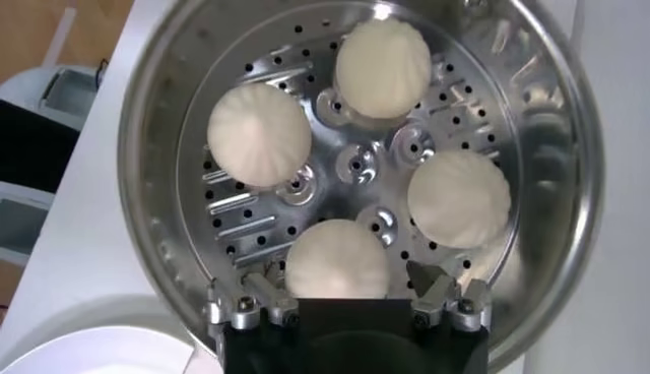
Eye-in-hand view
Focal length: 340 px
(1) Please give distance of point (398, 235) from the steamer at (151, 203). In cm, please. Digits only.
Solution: 17.8
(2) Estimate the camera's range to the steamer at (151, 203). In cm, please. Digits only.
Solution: 20.7
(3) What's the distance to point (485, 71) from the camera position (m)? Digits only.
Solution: 0.274
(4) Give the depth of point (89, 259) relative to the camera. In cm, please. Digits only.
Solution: 38.4
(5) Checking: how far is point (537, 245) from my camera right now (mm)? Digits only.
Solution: 221
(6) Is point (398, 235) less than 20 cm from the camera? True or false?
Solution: False.
